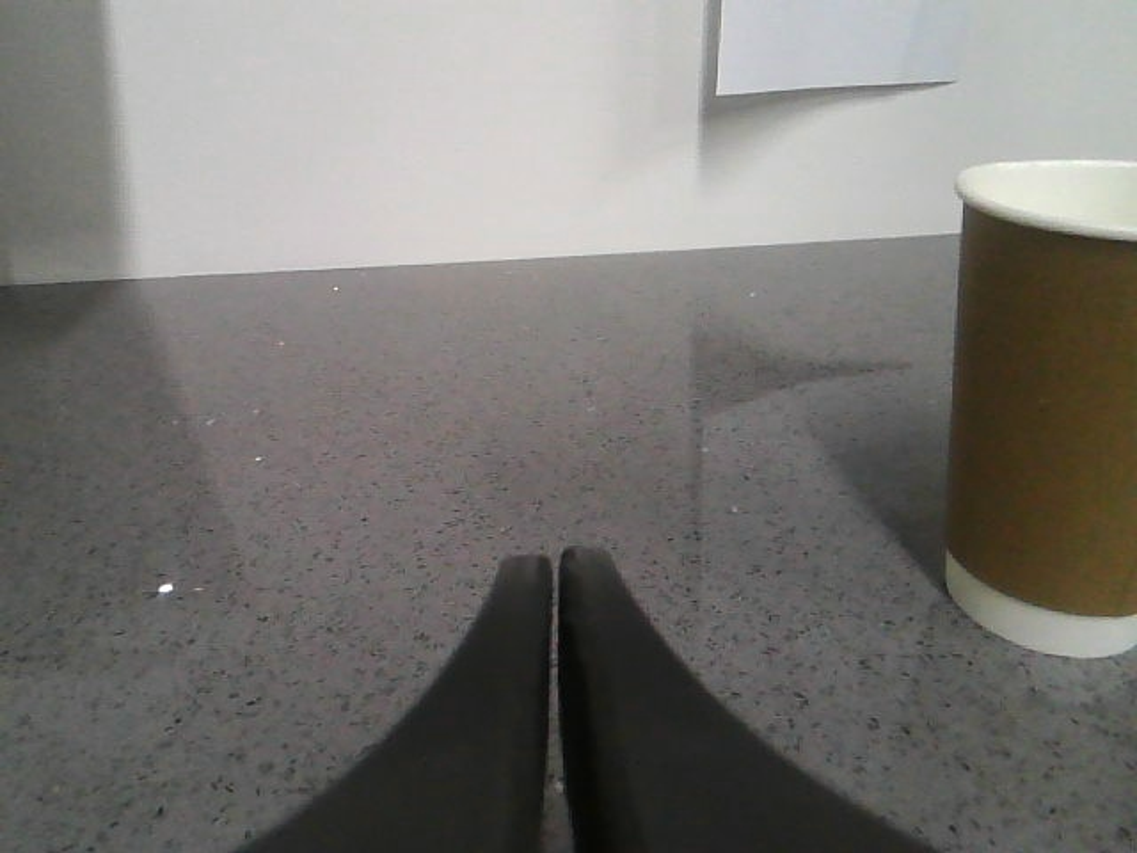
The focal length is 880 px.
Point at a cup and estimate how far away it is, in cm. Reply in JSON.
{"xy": [1043, 386], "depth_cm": 23.3}
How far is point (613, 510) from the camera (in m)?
0.33
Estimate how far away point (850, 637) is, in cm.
25.8
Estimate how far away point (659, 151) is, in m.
0.64
